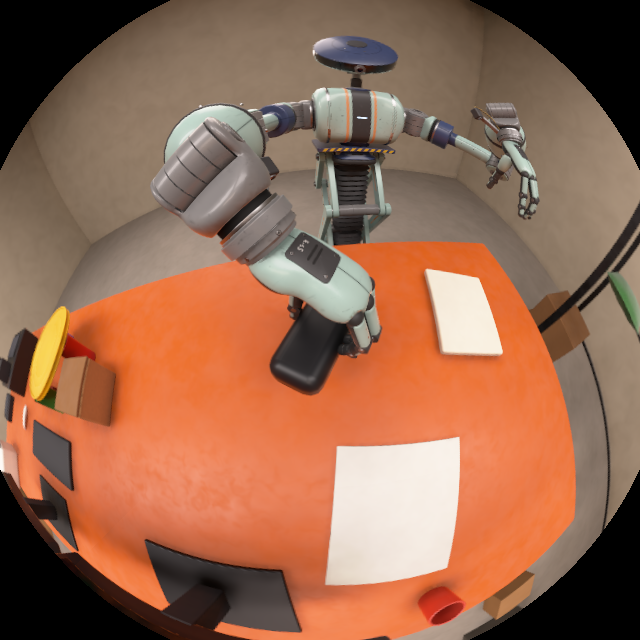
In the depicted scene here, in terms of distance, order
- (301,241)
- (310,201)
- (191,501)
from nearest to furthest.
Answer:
(301,241) < (191,501) < (310,201)

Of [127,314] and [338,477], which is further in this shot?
[127,314]

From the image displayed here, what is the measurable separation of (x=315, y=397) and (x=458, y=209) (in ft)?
10.851

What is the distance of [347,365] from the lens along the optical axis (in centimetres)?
36.6

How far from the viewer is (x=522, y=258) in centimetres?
182.9

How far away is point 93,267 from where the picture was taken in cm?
212.8

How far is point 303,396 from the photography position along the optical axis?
0.340 m

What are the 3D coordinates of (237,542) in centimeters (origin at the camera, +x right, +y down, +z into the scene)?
(-13.8, 37.2, 19.5)

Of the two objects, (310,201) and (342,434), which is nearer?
(342,434)

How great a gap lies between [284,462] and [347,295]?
11.09 inches

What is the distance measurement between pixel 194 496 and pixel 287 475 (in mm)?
185

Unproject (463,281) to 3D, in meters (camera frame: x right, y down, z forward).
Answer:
(0.358, -0.096, 0.441)

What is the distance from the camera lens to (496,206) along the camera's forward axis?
7.845 feet

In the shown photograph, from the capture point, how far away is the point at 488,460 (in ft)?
0.806

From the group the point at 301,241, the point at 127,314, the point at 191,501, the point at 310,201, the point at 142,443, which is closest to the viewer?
the point at 301,241

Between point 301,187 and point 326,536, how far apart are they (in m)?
3.211

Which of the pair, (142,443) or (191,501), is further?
(142,443)

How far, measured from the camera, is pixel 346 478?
10.32 inches

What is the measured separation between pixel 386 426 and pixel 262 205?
1.125 ft

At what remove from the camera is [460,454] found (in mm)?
264

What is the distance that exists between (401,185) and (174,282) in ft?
10.910

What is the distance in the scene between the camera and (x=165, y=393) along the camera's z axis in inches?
13.24

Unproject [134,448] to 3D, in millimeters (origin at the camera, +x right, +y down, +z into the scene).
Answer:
(-389, 270, 266)
